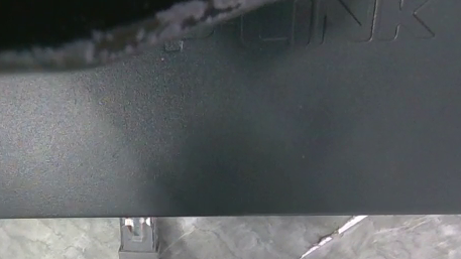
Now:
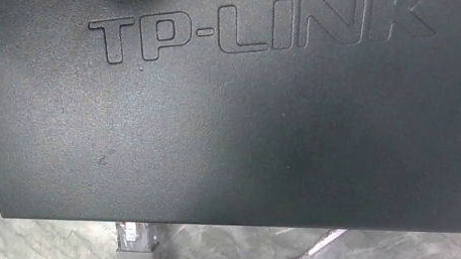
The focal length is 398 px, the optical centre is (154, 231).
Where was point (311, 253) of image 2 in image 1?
[340, 231]
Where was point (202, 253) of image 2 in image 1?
[232, 228]
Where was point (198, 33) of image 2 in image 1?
moved
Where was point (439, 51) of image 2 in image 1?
moved
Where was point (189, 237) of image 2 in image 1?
hidden
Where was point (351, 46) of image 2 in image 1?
moved
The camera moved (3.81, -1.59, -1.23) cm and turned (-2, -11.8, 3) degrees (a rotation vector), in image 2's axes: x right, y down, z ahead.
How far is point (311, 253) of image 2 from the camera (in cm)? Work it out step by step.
Match in image 1: (340, 231)
Lens distortion: small
With the camera's turn undone = (340, 231) rotated by (2, 11.8, -3) degrees = (452, 203)
Shift in x = 452 − 311 = 141 px
Pixels from centre = 452 − 154 = 298 px
Depth = (focal length × move right − pixels from centre × move ahead) / shift = (398 × 3.81 − 298 × (-1.23)) / 141 = (1516.38 − (-366.54)) / 141 = 1882.92 / 141 = 13.4 cm
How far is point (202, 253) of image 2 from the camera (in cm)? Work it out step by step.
Match in image 1: (232, 228)
Lens distortion: small
With the camera's turn undone = (232, 228) rotated by (2, 11.8, -3) degrees = (321, 207)
Shift in x = 321 − 202 = 119 px
Pixels from centre = 321 − 154 = 167 px
Depth = (focal length × move right − pixels from centre × move ahead) / shift = (398 × 3.81 − 167 × (-1.23)) / 119 = (1516.38 − (-205.41)) / 119 = 1721.79 / 119 = 14.5 cm
